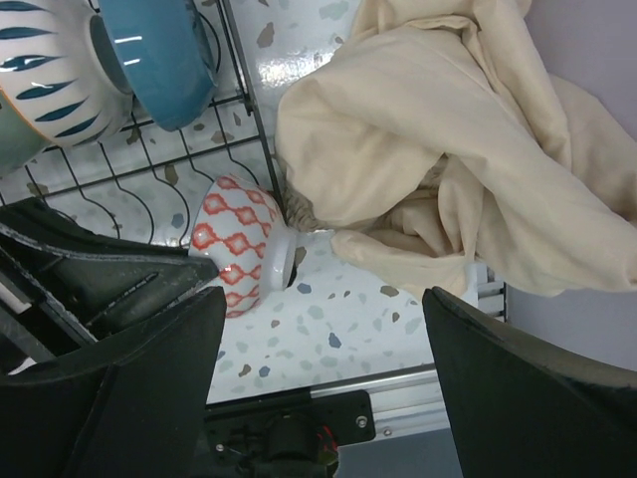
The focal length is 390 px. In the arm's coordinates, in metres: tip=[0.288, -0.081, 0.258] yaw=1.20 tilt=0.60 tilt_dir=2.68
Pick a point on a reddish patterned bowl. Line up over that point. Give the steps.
Reddish patterned bowl: pixel (240, 231)
Spot straight below the gripper: (311, 205)
Gap right in the picture ≈ -0.049 m
Gap up in the picture ≈ -0.005 m
Picture right, in the arm's axes = (cos(yaw), sin(yaw)) = (cos(1.20), sin(1.20)) = (0.362, 0.932)
Picture up, in the arm's axes = (-sin(yaw), cos(yaw)) = (-0.932, 0.362)
Move = gap right × picture right + gap up × picture up = -0.049 × (0.362, 0.932) + (-0.005) × (-0.932, 0.362) = (-0.013, -0.047) m
Target = tip + move = (0.288, -0.081) + (-0.013, -0.047) = (0.275, -0.128) m
Length of the move = √((-0.013)² + (-0.047)²) = 0.049 m
Lined up before the move (within 0.02 m)? 0.049 ≥ 0.02, so no
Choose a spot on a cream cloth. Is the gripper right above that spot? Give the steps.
Cream cloth: pixel (441, 85)
Spot straight below the gripper: (311, 205)
Gap right in the picture ≈ 0.089 m
Gap up in the picture ≈ 0.090 m
Picture right, in the arm's axes = (cos(yaw), sin(yaw)) = (cos(1.20), sin(1.20)) = (0.362, 0.932)
Picture up, in the arm's axes = (-sin(yaw), cos(yaw)) = (-0.932, 0.362)
Move = gap right × picture right + gap up × picture up = 0.089 × (0.362, 0.932) + 0.090 × (-0.932, 0.362) = (-0.052, 0.116) m
Target = tip + move = (0.288, -0.081) + (-0.052, 0.116) = (0.236, 0.035) m
Length of the move = √((-0.052)² + 0.116²) = 0.127 m
Lined up (within 0.02 m)? 0.127 ≥ 0.02, so no
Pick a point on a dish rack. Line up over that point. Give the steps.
Dish rack: pixel (135, 186)
Spot straight below the gripper: (311, 205)
Gap right in the picture ≈ -0.169 m
Gap up in the picture ≈ 0.009 m
Picture right, in the arm's axes = (cos(yaw), sin(yaw)) = (cos(1.20), sin(1.20)) = (0.362, 0.932)
Picture up, in the arm's axes = (-sin(yaw), cos(yaw)) = (-0.932, 0.362)
Move = gap right × picture right + gap up × picture up = -0.169 × (0.362, 0.932) + 0.009 × (-0.932, 0.362) = (-0.070, -0.154) m
Target = tip + move = (0.288, -0.081) + (-0.070, -0.154) = (0.218, -0.235) m
Length of the move = √((-0.070)² + (-0.154)²) = 0.169 m
Lined up before the move (within 0.02 m)? 0.169 ≥ 0.02, so no
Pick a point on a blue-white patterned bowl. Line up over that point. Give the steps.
Blue-white patterned bowl: pixel (63, 79)
Spot straight below the gripper: (311, 205)
Gap right in the picture ≈ -0.157 m
Gap up in the picture ≈ 0.092 m
Picture right, in the arm's axes = (cos(yaw), sin(yaw)) = (cos(1.20), sin(1.20)) = (0.362, 0.932)
Picture up, in the arm's axes = (-sin(yaw), cos(yaw)) = (-0.932, 0.362)
Move = gap right × picture right + gap up × picture up = -0.157 × (0.362, 0.932) + 0.092 × (-0.932, 0.362) = (-0.143, -0.113) m
Target = tip + move = (0.288, -0.081) + (-0.143, -0.113) = (0.145, -0.194) m
Length of the move = √((-0.143)² + (-0.113)²) = 0.182 m
Lined up before the move (within 0.02 m)? 0.182 ≥ 0.02, so no
